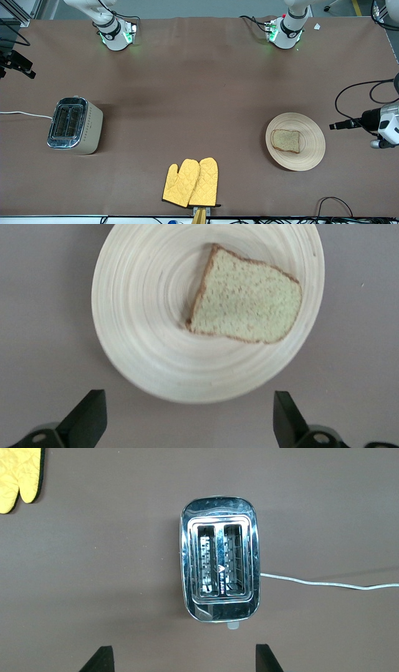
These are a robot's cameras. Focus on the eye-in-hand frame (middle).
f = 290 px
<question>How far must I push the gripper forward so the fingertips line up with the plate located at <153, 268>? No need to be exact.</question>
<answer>19 centimetres</answer>
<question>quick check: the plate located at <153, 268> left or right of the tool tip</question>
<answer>left</answer>
